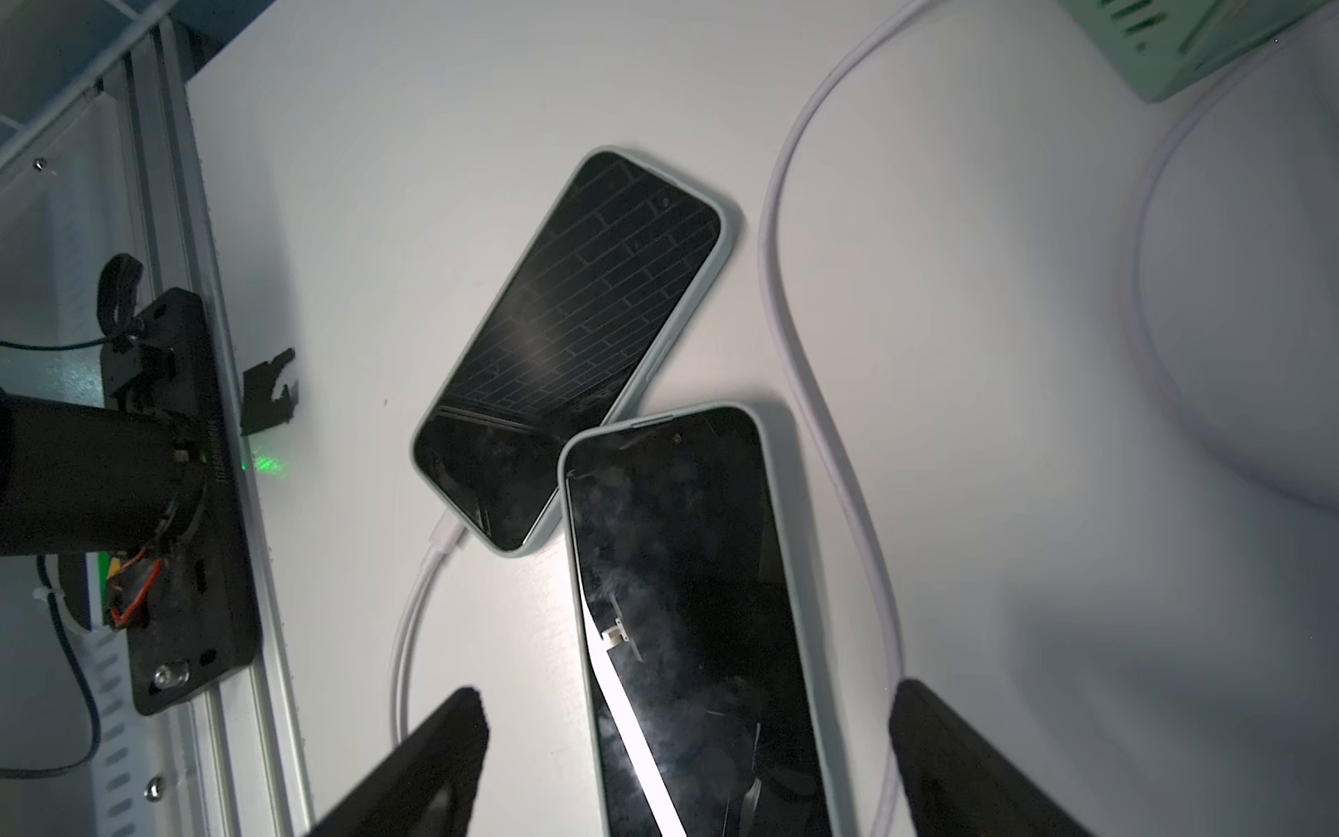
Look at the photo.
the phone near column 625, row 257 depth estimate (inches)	7
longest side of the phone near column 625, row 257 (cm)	15
